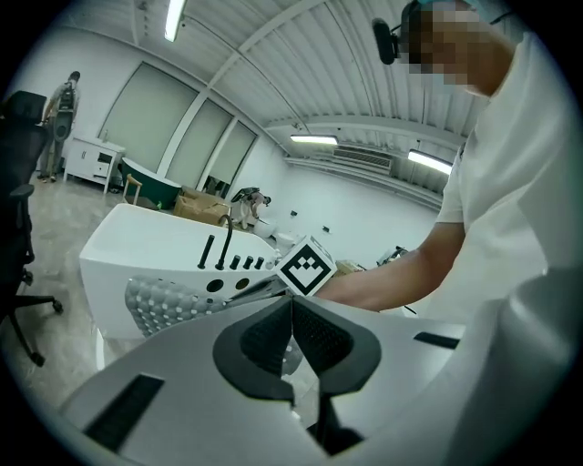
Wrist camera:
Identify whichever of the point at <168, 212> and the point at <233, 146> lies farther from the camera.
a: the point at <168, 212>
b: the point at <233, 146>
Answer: b
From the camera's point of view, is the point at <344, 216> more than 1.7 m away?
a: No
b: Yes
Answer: b
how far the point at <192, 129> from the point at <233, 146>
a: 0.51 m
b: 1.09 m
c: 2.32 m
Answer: b
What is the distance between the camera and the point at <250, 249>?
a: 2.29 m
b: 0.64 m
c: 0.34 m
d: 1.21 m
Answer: d
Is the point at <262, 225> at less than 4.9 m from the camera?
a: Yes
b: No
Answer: a
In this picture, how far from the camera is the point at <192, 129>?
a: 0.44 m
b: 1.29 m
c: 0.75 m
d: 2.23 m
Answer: d
